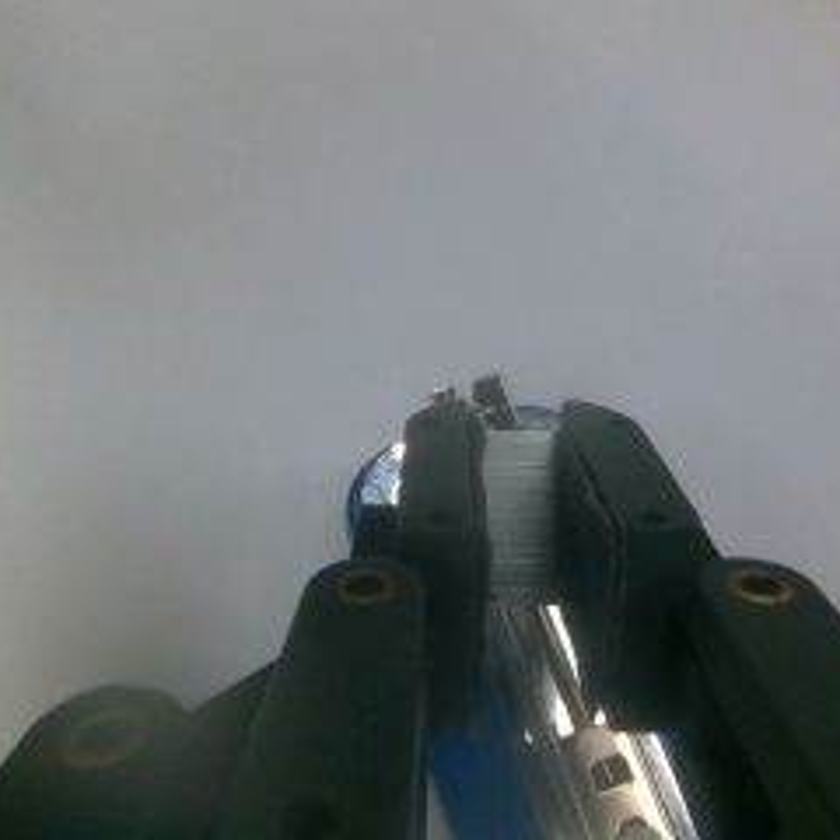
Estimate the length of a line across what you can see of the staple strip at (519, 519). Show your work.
True size ≈ 2.0 cm
Opposite edges: (516, 431), (523, 599)
Size in the image = √((523 − 516)² + (599 − 431)²) = 168 px
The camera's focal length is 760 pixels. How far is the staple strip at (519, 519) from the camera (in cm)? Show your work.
Depth = focal length × true size / size in the image = 760 × 2.0 / 168 = 9.0 cm
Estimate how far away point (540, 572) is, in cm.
9.1
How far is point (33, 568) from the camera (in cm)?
17.1
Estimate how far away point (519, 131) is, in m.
0.235
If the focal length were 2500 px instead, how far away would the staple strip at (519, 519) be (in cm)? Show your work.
Depth = focal length × true size / size in the image = 2500 × 2.0 / 168 = 29.8 cm
